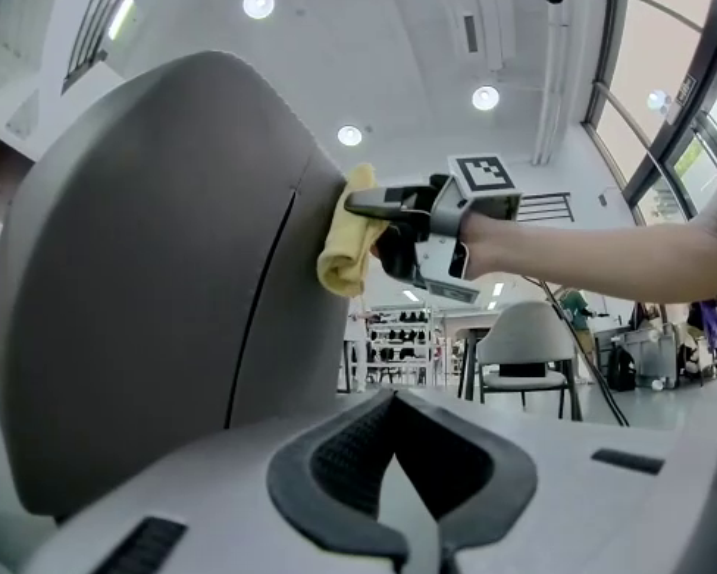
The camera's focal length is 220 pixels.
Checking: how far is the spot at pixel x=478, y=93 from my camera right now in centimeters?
Close to 293.6 centimeters.

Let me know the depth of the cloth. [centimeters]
The depth is 24.5 centimeters.

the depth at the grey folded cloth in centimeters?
I don't see the grey folded cloth anywhere in the frame.

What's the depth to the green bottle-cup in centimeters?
The camera can't see the green bottle-cup from here.

